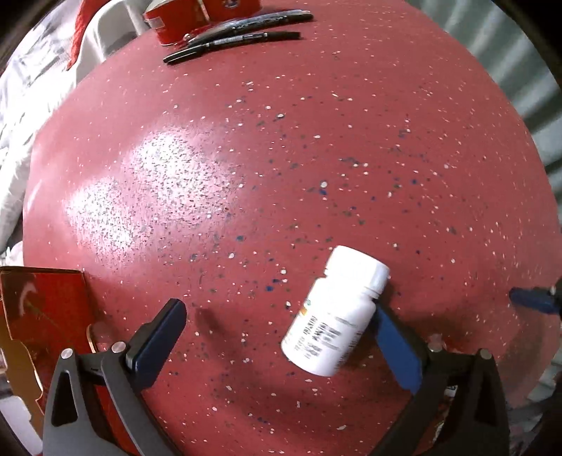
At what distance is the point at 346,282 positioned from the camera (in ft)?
0.280

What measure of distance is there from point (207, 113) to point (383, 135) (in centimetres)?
12.2

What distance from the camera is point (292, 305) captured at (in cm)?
11.2

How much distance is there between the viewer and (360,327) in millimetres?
82

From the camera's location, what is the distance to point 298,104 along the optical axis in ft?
0.406

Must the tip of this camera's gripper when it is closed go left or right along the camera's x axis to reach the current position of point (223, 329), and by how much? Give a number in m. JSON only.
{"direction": "left", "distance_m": 0.030}

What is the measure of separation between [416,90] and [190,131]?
18.3 centimetres

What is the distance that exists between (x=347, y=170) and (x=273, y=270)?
0.071 metres

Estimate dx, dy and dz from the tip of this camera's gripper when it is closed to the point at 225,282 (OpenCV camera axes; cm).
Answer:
(-2.8, -1.1, -1.4)

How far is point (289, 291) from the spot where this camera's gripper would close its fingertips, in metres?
0.020

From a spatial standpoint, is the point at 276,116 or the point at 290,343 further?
the point at 276,116

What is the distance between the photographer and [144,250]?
0.405 ft

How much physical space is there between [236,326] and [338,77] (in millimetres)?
185

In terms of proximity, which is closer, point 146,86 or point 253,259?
point 253,259

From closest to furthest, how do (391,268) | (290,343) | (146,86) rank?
(290,343) → (391,268) → (146,86)

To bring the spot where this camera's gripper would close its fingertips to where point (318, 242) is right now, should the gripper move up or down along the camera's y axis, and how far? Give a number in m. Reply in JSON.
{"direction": "up", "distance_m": 0.033}

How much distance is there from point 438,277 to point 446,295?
0.052 feet

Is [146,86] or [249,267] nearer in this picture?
[249,267]

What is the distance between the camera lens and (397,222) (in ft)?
0.365

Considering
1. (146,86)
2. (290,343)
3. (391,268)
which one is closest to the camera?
(290,343)

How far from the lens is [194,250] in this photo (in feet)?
0.395

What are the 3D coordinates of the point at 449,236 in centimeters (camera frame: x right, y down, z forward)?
(11.3, -0.2, 10.7)

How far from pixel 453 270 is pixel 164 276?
0.186m

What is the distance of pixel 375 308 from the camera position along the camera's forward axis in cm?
8.6

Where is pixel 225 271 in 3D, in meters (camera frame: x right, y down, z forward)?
(-0.028, 0.018, 0.117)

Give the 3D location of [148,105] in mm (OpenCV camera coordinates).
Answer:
(-112, -117, 138)

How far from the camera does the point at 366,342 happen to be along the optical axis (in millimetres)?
107
